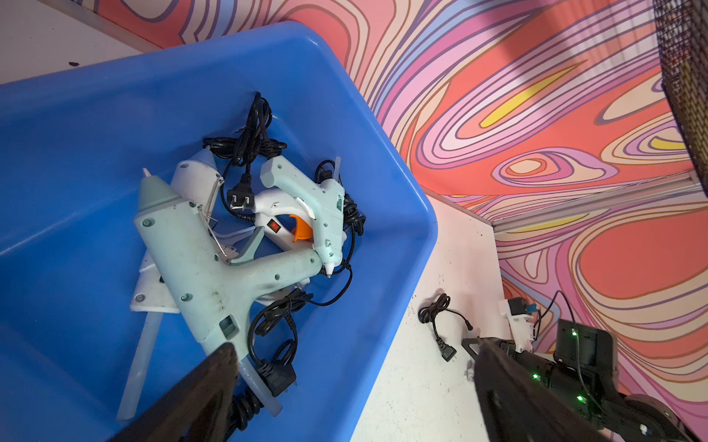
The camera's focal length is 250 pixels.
Input: I need the actual distance from the spot at (553, 124) to the spot at (252, 44), not the on-screen one.
Output: ~0.495 m
Input: Which of the spot at (378, 189) and the spot at (553, 124) is at the greater distance from the camera?
Output: the spot at (553, 124)
Input: the depth at the spot at (422, 116)?
Output: ~0.429 m
Input: depth from camera for the spot at (521, 151)
Output: ~0.511 m
Input: If you measured from the camera, would the spot at (252, 44) or the spot at (596, 47) be closer?
Output: the spot at (252, 44)
